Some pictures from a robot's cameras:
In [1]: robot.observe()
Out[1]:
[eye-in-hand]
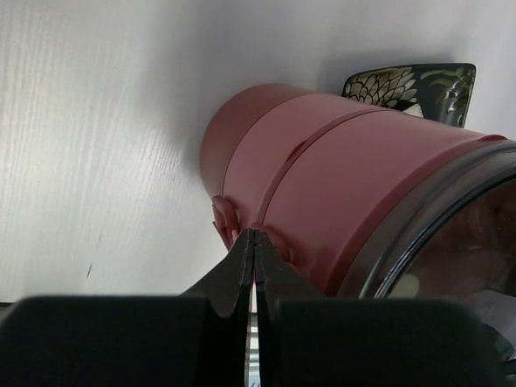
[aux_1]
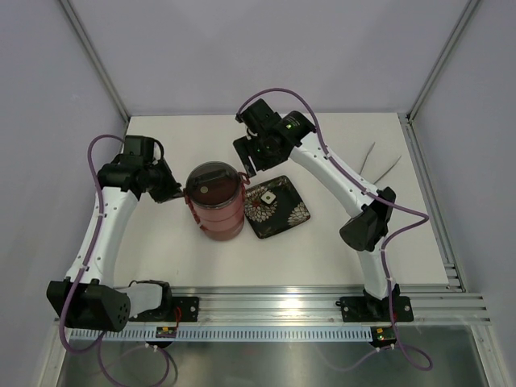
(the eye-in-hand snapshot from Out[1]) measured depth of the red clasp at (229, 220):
220mm
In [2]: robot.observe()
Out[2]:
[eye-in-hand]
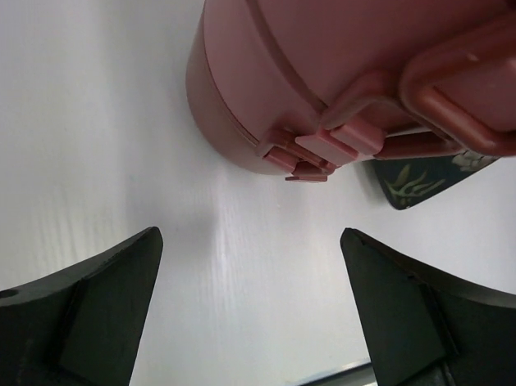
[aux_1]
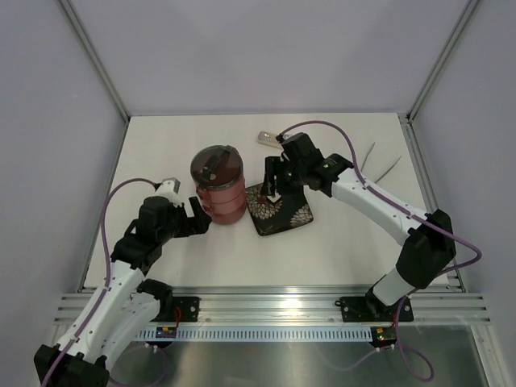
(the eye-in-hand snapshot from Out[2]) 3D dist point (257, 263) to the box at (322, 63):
211mm
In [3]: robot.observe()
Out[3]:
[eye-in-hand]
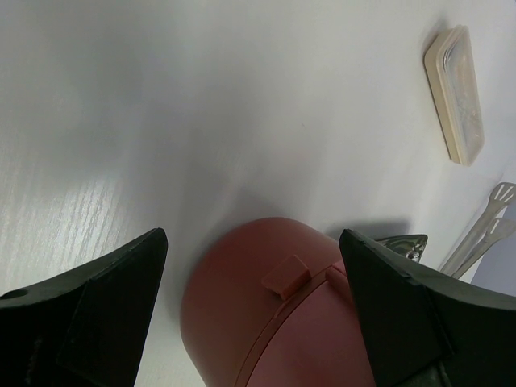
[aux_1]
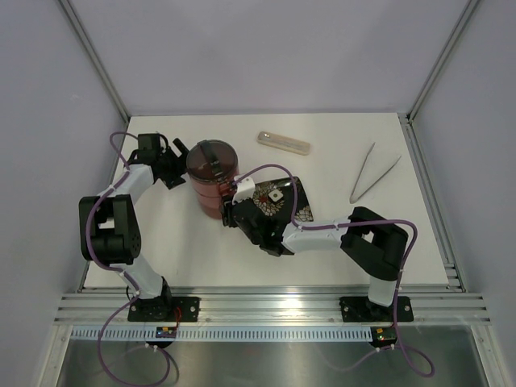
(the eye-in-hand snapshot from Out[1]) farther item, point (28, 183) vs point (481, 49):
point (481, 49)
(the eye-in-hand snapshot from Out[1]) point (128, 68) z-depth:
280mm
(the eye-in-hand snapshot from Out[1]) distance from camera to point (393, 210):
126mm
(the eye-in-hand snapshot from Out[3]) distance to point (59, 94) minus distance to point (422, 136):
-223mm
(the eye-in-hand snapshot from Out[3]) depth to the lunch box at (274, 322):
174mm
